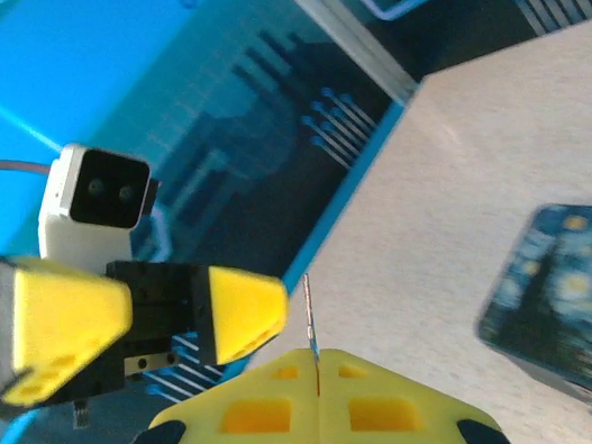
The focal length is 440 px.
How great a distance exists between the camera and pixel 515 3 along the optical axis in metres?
0.620

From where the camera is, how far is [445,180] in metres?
0.616

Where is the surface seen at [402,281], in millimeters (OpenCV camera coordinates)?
(137, 76, 563)

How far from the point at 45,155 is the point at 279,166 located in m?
0.384

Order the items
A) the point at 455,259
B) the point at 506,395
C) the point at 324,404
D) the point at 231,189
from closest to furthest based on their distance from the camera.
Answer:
the point at 324,404 → the point at 506,395 → the point at 455,259 → the point at 231,189

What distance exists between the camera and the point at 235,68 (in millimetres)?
791

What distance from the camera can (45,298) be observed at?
15.3cm

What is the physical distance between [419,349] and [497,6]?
52.1cm

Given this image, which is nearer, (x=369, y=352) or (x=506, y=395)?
(x=506, y=395)

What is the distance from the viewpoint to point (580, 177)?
1.436 ft

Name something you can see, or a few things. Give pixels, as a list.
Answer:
- key [309,319]

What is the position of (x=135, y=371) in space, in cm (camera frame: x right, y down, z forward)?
(-8.7, 8.1, 24.4)

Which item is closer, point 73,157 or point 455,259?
point 73,157

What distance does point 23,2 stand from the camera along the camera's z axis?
0.651 meters

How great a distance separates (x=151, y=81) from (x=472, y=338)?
623 millimetres

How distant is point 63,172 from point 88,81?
1.783 ft

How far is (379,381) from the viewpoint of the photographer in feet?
0.249

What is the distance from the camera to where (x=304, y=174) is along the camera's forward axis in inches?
33.85
